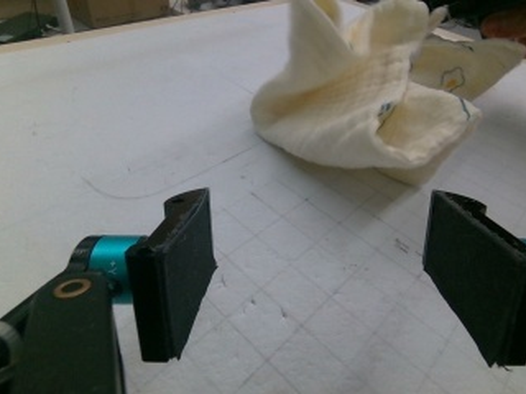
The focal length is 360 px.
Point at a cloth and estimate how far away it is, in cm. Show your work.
Position in the image: (362, 107)
Edges: (289, 51), (476, 125)
Span in pixels = √((476 − 289)² + (125 − 51)²) = 201 px
Actual span ≈ 11.4 cm
Distance from the camera = focal length × actual span / span in pixels = 360 × 11.4 / 201 = 20.4 cm
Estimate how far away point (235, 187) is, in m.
0.201
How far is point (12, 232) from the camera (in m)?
0.161
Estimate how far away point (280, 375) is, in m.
0.127
